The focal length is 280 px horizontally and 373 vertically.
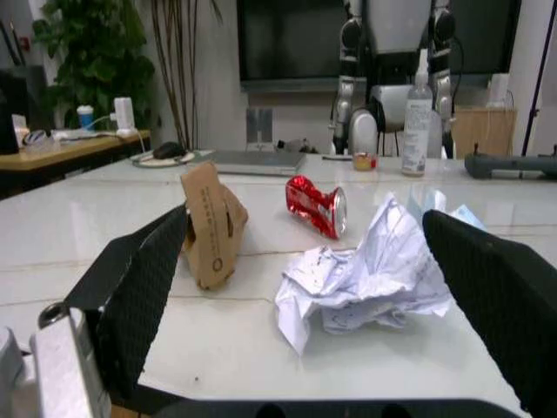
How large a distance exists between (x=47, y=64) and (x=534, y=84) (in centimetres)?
382.1

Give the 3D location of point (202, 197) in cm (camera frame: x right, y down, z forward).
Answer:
(-7.6, -1.1, 29.5)

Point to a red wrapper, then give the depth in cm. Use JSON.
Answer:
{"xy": [315, 202], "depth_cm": 43.6}

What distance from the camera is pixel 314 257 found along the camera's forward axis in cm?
31.3

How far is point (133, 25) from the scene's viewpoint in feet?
7.308

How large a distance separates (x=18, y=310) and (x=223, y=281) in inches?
9.00

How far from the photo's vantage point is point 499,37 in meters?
1.862

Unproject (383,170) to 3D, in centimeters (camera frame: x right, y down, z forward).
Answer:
(28.5, -8.1, 74.1)

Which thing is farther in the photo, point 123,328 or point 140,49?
point 140,49

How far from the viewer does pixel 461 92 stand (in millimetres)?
2081

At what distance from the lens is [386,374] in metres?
0.233

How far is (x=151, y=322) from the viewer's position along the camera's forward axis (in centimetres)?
9.3

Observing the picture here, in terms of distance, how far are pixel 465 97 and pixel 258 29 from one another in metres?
1.642

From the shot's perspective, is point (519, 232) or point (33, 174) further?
point (33, 174)

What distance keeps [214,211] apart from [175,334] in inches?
3.94

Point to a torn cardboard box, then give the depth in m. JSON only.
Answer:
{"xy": [211, 222], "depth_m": 0.297}

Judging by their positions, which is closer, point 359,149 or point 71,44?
point 359,149

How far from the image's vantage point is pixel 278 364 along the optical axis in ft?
0.807

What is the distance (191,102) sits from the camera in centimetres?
271.2
